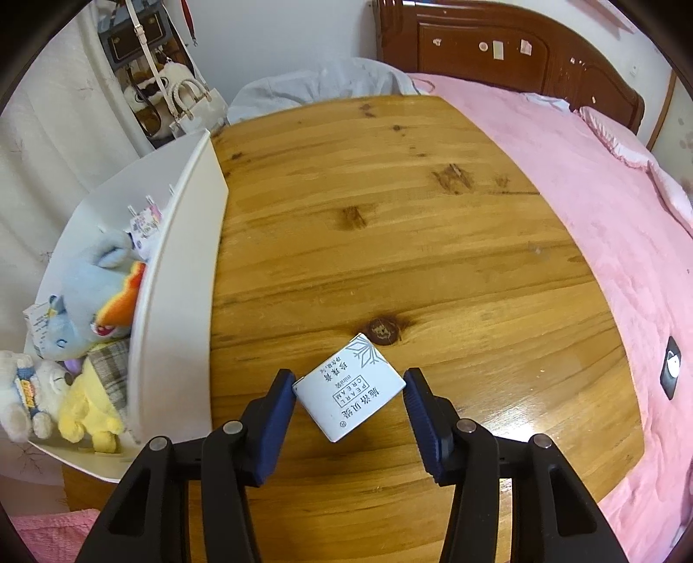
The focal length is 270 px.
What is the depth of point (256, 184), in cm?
27.9
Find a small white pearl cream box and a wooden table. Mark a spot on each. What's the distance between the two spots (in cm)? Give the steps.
Small white pearl cream box: pixel (352, 386), depth ≈ 10.8 cm
Wooden table: pixel (433, 260), depth ≈ 21.0 cm
Gap in the image plane ≈ 9.5 cm
Depth gap = 21.0 − 10.8 = 10.2 cm
Straight-line distance = √(gap in the image plane² + depth gap²) = √(9.5² + 10.2²) = 13.9 cm
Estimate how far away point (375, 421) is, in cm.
15.9
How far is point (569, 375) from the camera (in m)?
0.154
